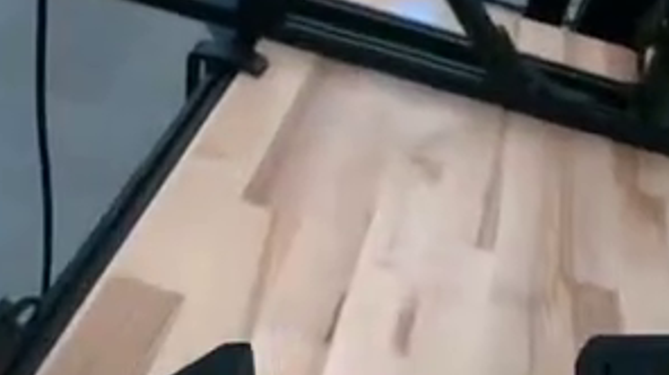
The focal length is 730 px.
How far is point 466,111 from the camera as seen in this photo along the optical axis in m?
0.639

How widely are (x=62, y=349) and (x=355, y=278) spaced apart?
17.6cm

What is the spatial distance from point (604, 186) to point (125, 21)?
1.790 m

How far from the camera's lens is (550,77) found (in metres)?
0.687

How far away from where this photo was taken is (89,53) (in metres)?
1.995

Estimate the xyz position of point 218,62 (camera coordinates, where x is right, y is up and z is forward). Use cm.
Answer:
(-9.5, 10.3, 63.4)

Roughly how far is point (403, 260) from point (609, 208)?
0.191 m

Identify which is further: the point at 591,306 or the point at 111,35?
the point at 111,35

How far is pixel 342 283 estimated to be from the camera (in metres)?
0.466

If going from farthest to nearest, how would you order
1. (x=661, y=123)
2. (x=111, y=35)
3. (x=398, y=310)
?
(x=111, y=35), (x=661, y=123), (x=398, y=310)

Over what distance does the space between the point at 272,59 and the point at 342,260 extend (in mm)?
237

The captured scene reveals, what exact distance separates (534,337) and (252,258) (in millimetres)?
186

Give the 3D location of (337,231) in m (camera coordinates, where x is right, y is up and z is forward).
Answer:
(0.003, -0.030, 0.501)

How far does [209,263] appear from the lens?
0.463 meters

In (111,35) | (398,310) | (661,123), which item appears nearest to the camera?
(398,310)

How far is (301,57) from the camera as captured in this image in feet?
2.164

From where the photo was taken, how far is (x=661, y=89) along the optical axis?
2.056 feet

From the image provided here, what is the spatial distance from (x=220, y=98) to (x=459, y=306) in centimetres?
26.0

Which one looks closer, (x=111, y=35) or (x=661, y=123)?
(x=661, y=123)

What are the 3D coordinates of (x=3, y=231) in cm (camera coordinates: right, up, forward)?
(-64.6, -9.0, 149.6)

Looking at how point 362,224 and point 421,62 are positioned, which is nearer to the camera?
point 362,224

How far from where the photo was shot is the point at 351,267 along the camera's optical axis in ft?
1.569

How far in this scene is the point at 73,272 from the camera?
1.454 ft
